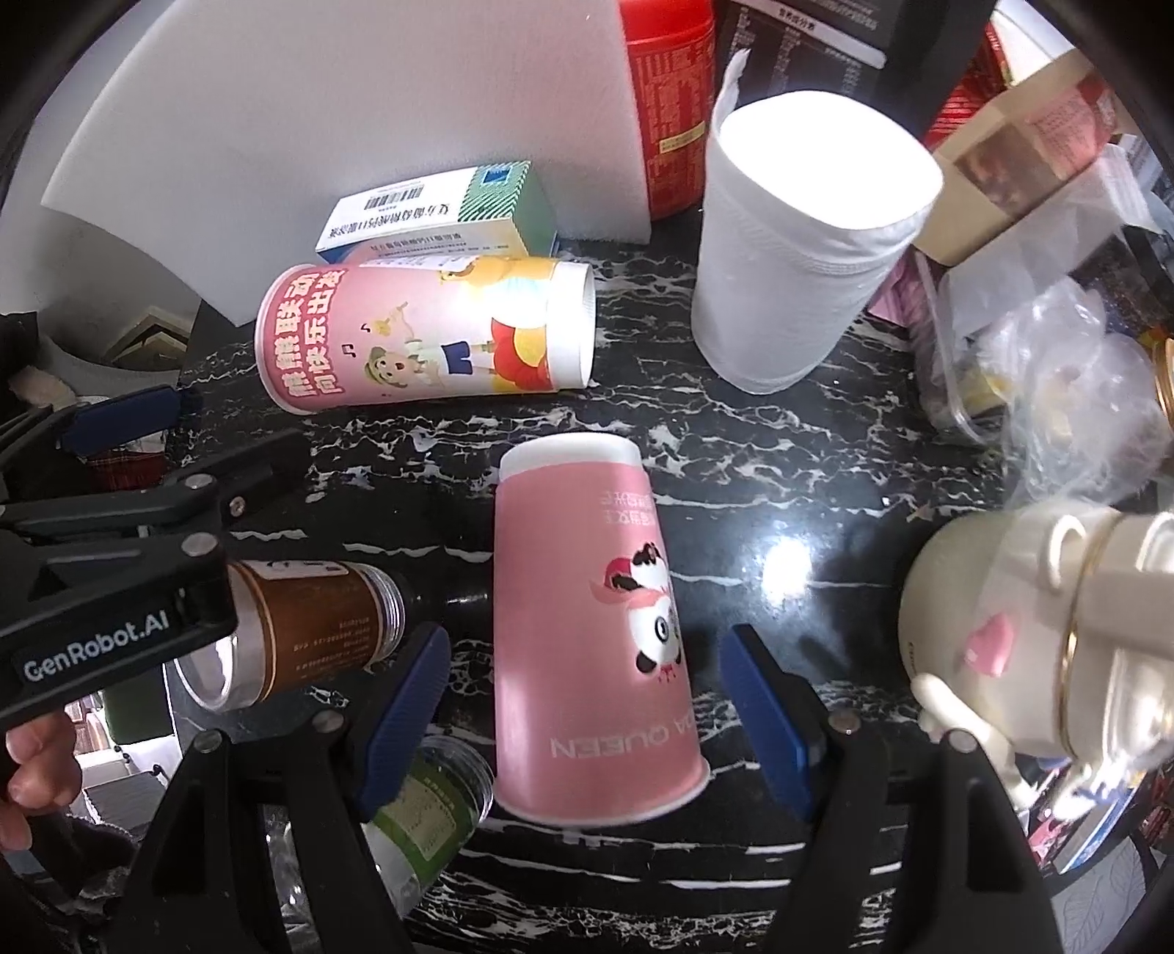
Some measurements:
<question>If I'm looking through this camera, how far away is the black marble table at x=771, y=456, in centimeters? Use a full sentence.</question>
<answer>From the lens, the black marble table at x=771, y=456 is about 21.1 centimeters away.</answer>
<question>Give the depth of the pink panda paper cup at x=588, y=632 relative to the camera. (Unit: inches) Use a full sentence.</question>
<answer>From the lens, the pink panda paper cup at x=588, y=632 is about 5.7 inches away.</answer>
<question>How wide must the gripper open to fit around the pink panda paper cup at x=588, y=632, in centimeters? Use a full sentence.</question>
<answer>The pink panda paper cup at x=588, y=632 measures 6.9 centimeters across.</answer>
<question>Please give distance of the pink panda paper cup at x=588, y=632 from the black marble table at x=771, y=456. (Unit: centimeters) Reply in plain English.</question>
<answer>Straight-line distance, the pink panda paper cup at x=588, y=632 to the black marble table at x=771, y=456: 13.2 centimeters.</answer>
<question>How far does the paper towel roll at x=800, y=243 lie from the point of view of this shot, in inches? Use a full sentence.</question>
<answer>The camera is separated from the paper towel roll at x=800, y=243 by 3.8 inches.</answer>
